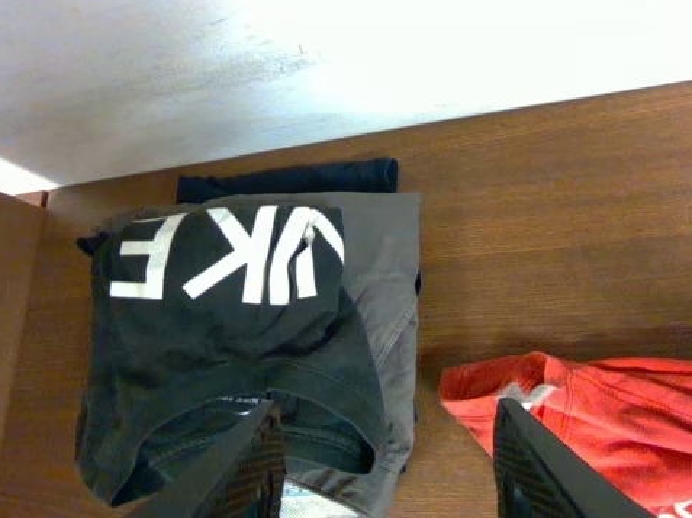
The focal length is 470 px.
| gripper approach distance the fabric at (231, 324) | 23.3 cm |
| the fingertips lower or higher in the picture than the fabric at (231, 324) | lower |
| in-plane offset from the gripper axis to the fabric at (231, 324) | 12.4 cm left; 13.4 cm down |
